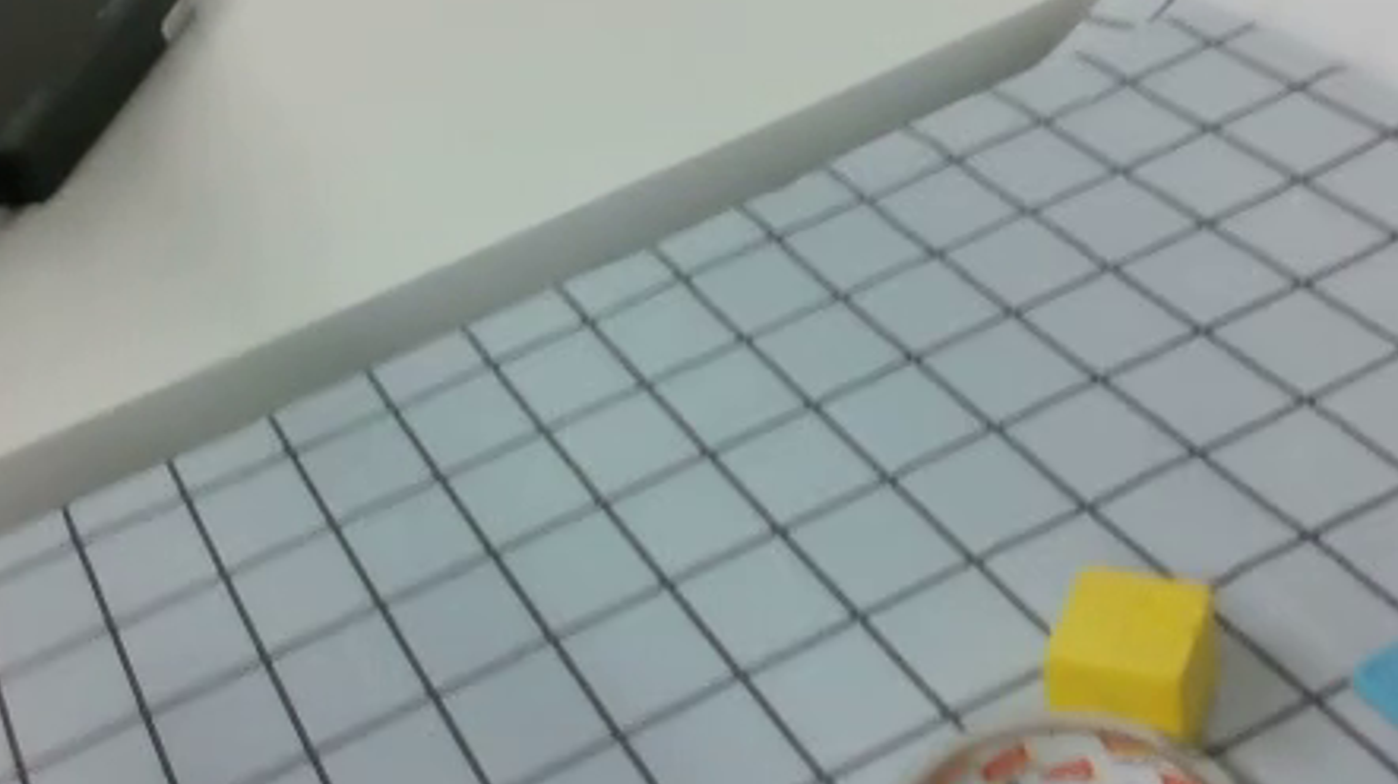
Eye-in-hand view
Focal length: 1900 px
Measured across, the yellow cube near (1133, 652) comes to 4 centimetres.
The white platform near (542, 4) has a depth from the camera of 93 centimetres.
